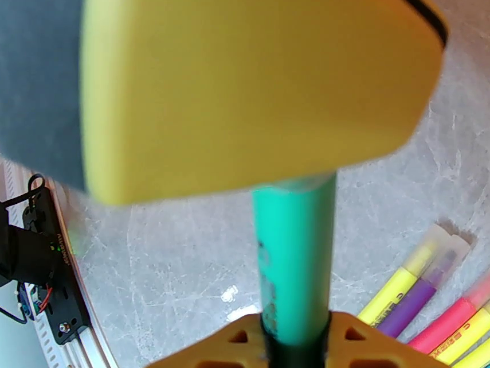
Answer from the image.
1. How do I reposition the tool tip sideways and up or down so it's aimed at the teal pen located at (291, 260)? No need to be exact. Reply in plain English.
Lining the jaws up with the teal pen located at (291, 260) requires a translation of 0 centimeters left and 3 centimeters up.
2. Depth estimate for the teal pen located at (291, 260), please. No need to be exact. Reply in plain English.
As far as I can tell, the teal pen located at (291, 260) is 7 centimeters from the camera.
